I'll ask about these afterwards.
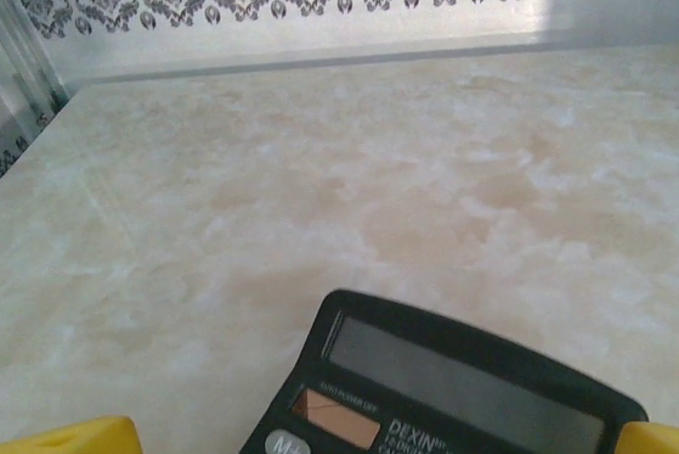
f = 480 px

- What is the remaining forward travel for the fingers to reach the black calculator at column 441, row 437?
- 4.9 cm
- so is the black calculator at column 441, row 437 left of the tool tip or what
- no
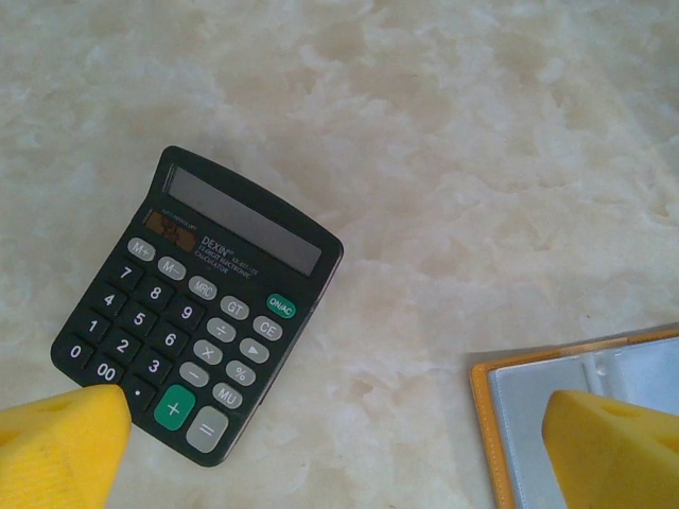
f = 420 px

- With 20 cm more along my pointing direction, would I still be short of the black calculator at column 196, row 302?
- no
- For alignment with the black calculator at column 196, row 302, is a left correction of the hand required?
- yes
